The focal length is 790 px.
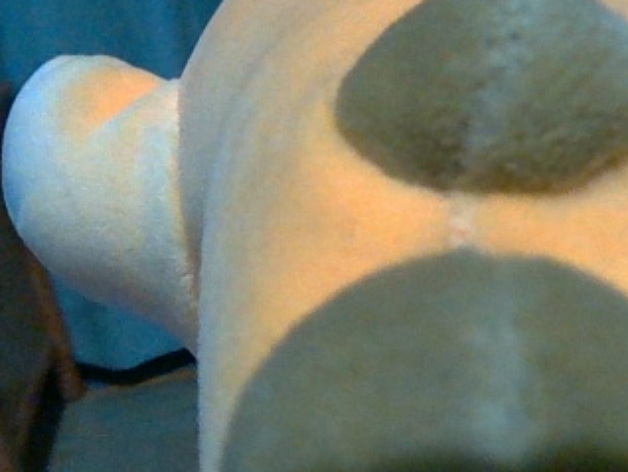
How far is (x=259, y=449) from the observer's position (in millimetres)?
65

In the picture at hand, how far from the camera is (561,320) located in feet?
0.204

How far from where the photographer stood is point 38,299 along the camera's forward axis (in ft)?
3.444

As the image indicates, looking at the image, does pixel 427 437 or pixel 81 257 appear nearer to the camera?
pixel 427 437

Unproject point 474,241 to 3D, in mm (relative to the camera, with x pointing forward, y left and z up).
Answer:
(66, -14, -1)

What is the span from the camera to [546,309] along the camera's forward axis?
63 mm

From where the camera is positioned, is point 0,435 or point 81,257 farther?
point 0,435

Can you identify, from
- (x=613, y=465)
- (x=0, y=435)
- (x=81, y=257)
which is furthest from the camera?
(x=0, y=435)

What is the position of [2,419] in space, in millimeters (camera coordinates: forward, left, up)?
(860, 330, -196)

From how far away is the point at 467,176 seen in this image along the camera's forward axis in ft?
0.220

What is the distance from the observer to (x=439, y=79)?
0.217 feet

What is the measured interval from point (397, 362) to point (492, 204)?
1.6 cm

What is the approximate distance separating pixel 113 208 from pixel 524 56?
0.238ft

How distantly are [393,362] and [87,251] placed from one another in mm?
75

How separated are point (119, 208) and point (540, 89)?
7.2 cm

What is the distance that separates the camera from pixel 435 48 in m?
0.067

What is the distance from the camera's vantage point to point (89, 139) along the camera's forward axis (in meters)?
0.125

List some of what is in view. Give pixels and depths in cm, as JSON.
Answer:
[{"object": "plush toy", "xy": [490, 228], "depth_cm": 6.7}]
